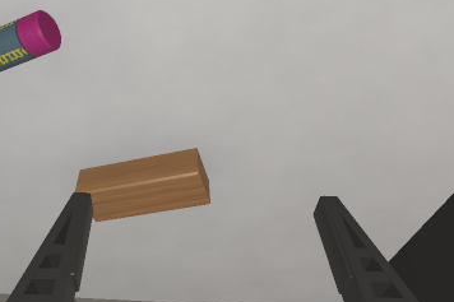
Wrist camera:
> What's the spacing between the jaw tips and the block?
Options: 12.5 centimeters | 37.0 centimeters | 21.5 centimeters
12.5 centimeters
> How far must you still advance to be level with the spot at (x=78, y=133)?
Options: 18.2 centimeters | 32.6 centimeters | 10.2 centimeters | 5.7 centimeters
10.2 centimeters
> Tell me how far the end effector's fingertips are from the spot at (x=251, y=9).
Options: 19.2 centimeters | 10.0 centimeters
10.0 centimeters
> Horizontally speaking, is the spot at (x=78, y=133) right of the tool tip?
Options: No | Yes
No
